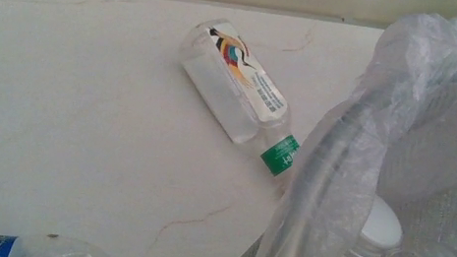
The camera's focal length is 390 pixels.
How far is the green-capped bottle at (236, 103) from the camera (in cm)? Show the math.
Physical size: about 7.1 cm
Endpoints: (216, 118), (271, 80)
Size in the image = sqrt((271 - 216)^2 + (118 - 80)^2) = 67 px
Distance from the camera = focal length * physical size / size in the image = 390 * 7.1 / 67 = 41.3 cm
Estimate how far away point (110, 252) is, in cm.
32.7
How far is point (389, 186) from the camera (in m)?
0.193
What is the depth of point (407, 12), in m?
0.675
